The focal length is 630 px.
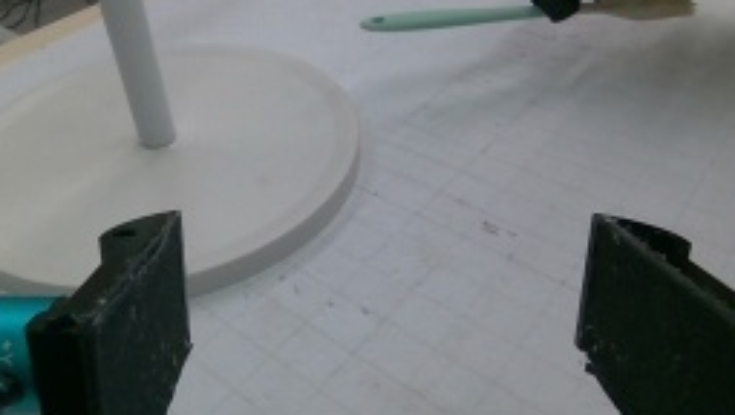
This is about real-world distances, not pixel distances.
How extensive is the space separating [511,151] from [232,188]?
0.470 ft

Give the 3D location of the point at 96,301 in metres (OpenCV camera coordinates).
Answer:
(-0.032, 0.011, 0.071)

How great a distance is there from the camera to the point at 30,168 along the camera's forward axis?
29.9 centimetres

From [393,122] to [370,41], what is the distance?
0.099 m

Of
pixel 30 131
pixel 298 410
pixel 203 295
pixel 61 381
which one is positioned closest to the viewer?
pixel 61 381

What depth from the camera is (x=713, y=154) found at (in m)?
0.325

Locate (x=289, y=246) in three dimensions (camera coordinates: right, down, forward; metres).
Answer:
(-0.034, 0.017, 0.267)

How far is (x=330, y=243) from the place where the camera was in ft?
0.903

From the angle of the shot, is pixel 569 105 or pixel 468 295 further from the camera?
pixel 569 105

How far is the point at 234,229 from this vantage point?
0.266 metres

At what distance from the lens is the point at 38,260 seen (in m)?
0.251

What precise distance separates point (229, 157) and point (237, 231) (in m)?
0.056

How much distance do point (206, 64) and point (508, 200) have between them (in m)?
0.201

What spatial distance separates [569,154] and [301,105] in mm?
142

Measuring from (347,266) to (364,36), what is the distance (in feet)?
0.715

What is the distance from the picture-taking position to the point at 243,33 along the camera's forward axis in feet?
1.431

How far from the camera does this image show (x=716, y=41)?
16.48 inches

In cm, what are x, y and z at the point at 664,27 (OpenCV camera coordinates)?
(19.7, -12.0, 43.3)

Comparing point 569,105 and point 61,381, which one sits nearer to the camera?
point 61,381

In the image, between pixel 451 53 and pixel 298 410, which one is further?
pixel 451 53

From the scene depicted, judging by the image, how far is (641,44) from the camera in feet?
1.360

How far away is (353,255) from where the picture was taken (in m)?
0.269

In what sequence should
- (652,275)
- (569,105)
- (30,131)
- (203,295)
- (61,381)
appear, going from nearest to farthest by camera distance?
(61,381)
(652,275)
(203,295)
(30,131)
(569,105)
